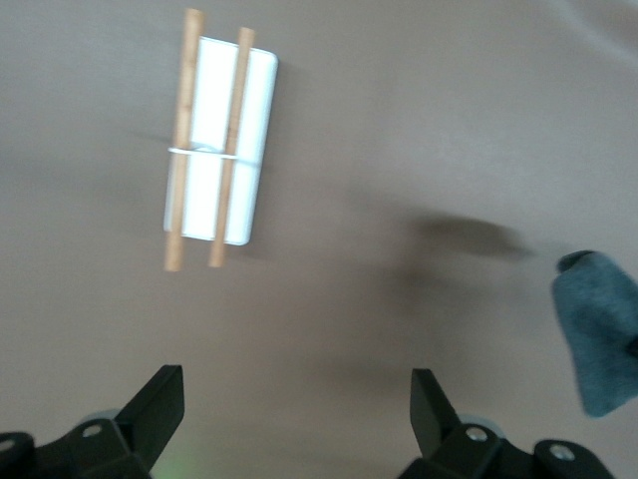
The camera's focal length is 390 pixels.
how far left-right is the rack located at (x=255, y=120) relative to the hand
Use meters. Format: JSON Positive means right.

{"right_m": -0.072}

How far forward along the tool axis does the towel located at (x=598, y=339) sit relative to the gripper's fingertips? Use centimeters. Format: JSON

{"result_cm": 19.8}

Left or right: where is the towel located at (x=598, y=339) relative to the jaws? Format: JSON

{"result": "right"}

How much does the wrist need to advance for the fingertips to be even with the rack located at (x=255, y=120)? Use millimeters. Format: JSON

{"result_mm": 325}

